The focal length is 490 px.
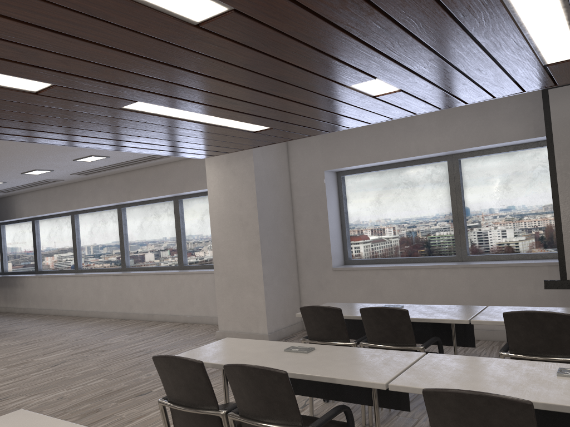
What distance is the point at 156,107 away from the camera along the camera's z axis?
11.3ft

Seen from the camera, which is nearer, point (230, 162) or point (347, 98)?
point (347, 98)

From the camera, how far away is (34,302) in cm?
1187

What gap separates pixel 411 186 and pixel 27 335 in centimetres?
724

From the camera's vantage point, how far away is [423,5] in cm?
213

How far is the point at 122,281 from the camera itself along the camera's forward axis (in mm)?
9939

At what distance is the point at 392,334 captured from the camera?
356 centimetres

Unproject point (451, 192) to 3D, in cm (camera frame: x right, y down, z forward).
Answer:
(220, -29, 654)

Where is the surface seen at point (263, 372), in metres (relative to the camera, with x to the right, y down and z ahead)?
(-0.10, 0.73, 2.26)

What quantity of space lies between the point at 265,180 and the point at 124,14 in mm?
5075

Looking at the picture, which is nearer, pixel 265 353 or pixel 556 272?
pixel 265 353

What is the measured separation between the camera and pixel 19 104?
308 centimetres

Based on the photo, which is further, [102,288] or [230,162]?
[102,288]

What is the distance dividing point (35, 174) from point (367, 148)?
20.1ft

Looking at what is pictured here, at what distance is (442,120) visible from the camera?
20.4ft

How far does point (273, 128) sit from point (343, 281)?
10.7 ft

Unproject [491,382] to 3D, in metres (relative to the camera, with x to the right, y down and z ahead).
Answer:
(0.94, 0.77, 2.24)

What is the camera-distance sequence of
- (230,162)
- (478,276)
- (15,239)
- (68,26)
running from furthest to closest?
(15,239) → (230,162) → (478,276) → (68,26)

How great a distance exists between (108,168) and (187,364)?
23.7 ft

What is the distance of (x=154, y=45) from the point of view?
231 centimetres

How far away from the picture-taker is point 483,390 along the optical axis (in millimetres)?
2153

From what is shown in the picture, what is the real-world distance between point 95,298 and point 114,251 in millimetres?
1067

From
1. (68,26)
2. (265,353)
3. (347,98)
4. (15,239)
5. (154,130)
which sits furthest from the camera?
(15,239)
